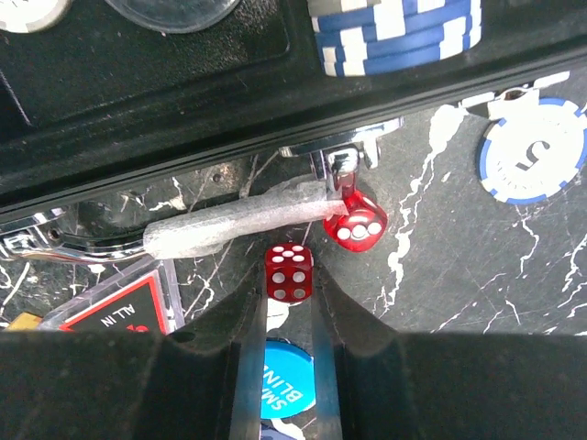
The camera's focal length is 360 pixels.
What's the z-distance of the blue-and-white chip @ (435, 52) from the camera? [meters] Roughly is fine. 0.08 metres.
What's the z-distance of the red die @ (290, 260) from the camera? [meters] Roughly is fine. 0.14 metres.
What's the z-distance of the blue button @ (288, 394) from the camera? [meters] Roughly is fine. 0.18 metres.
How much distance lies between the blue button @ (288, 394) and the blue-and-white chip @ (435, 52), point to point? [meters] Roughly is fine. 0.17 metres.
